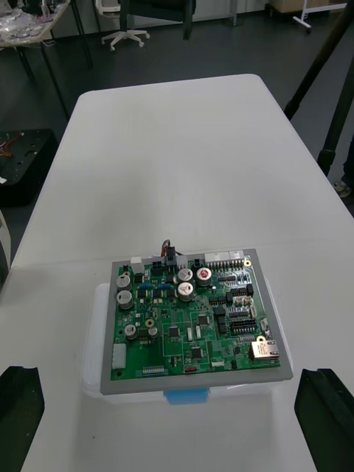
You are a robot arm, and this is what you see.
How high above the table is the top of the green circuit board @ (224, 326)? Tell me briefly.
It reaches 6.1 inches.
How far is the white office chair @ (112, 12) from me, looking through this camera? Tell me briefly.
About 146.5 inches.
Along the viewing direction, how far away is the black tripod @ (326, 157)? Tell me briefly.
It's roughly 39.2 inches from the lens.
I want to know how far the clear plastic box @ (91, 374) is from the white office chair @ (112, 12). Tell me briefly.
Somewhere around 182.3 inches.
